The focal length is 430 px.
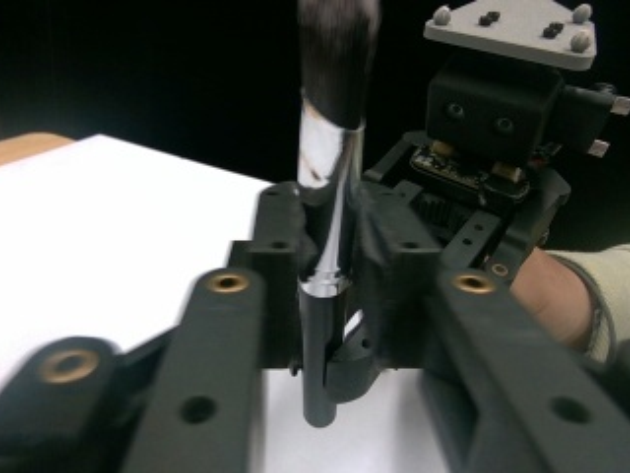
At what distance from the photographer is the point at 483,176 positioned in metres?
0.177

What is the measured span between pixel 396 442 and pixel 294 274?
0.199 meters

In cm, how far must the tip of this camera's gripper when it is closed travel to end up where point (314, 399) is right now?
5.1

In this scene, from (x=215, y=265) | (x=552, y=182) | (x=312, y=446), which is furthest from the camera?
(x=215, y=265)

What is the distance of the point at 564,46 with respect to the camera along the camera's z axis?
0.446 feet

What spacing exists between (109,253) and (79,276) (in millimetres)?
37

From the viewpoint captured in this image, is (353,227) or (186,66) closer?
(353,227)

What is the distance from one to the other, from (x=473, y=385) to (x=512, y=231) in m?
0.117

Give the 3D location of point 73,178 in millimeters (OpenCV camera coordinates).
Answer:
(-259, -62, 445)

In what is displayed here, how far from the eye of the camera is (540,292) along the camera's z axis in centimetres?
21.4

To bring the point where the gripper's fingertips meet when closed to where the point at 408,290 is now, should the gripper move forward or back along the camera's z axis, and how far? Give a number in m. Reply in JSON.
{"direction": "back", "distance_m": 0.030}

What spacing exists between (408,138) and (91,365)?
178 mm

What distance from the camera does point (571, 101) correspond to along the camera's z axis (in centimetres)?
15.4

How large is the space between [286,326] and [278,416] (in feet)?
0.573

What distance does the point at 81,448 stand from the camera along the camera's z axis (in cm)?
4.9

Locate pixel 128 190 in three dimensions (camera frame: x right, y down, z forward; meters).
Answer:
(-0.199, -0.050, 0.448)

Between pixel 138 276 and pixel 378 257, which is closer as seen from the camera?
pixel 378 257

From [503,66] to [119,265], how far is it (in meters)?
0.295

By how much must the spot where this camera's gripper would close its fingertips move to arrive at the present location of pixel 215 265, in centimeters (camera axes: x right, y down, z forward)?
(-8.9, 2.2, 24.8)

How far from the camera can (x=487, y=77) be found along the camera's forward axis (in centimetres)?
16.0

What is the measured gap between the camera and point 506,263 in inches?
6.16

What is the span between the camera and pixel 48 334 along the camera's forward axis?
25.3cm

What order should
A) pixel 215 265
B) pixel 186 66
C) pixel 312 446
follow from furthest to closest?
pixel 186 66 > pixel 215 265 > pixel 312 446

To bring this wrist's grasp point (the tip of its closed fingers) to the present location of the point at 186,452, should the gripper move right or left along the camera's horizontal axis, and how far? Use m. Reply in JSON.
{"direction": "left", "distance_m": 0.019}

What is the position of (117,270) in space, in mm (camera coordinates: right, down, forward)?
(-153, 27, 323)

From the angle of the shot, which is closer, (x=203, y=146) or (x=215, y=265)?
(x=215, y=265)

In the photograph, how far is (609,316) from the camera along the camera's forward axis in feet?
0.784
